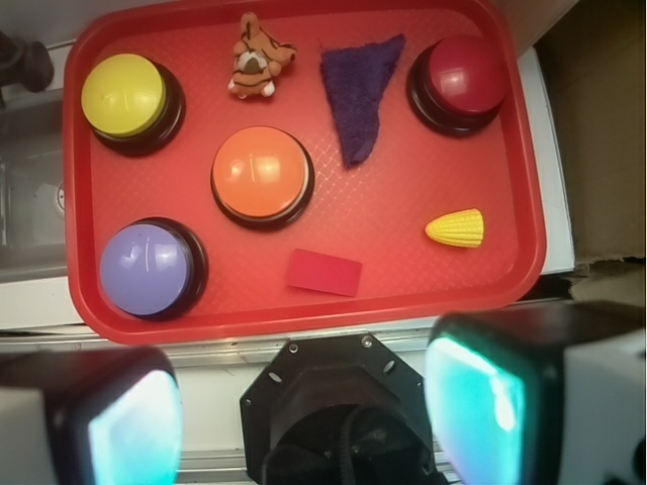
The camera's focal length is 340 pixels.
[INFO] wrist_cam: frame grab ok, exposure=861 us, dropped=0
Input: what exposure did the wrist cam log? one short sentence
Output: The logged exposure was 861 us.
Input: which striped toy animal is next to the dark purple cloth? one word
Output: tiger
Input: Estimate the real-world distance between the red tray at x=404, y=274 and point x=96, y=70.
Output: Approximately 0.318 m
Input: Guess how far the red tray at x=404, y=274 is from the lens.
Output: Approximately 0.292 m
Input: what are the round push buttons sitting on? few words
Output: a red plastic tray
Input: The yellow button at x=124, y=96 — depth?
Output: Approximately 0.263 m
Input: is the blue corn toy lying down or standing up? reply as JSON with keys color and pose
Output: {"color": "yellow", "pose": "lying down"}
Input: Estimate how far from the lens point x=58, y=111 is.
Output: Approximately 0.297 m
